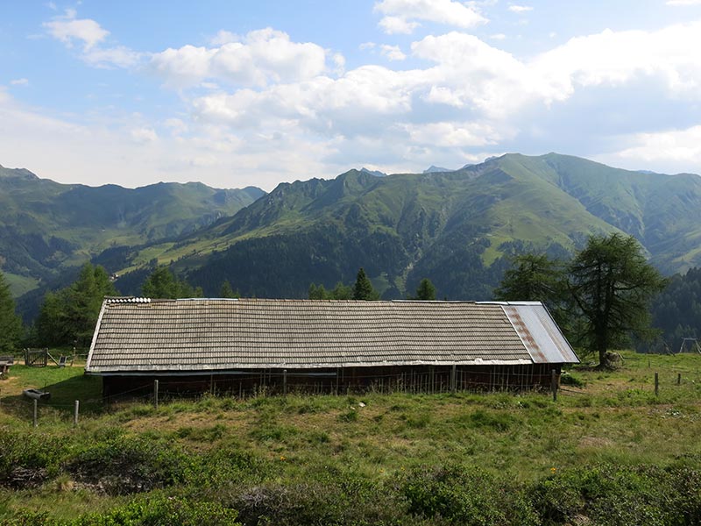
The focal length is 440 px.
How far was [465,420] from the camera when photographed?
17.0 m

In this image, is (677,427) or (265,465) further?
(677,427)

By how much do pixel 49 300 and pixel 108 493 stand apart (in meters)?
64.1

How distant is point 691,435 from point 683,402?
6249mm

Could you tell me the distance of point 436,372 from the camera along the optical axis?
23688 millimetres

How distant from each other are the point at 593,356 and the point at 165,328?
4284cm

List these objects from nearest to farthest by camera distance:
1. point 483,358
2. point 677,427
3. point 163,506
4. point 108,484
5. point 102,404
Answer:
point 163,506 → point 108,484 → point 677,427 → point 102,404 → point 483,358

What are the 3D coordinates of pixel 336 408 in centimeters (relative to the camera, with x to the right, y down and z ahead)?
(-57, 603, 1847)

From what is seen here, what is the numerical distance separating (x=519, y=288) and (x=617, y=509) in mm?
42455

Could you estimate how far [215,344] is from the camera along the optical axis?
73.0 feet

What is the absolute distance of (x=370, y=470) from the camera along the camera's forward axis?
1188cm

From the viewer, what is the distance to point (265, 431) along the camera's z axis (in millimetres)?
15047

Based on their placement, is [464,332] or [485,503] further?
[464,332]

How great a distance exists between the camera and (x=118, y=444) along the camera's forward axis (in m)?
11.5

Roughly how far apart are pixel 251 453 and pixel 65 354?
35.4 meters

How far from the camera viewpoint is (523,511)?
8.59 m

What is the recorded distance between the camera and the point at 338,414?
17.6 metres

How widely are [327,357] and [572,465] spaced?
1280 centimetres

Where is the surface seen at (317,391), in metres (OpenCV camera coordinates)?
(-1.65, 6.44, 22.28)

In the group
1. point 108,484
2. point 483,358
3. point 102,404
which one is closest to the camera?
point 108,484

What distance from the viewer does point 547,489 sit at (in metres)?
9.44

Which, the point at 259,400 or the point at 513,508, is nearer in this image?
the point at 513,508

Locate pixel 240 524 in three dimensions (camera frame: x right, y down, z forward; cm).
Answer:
(-190, 453, 768)
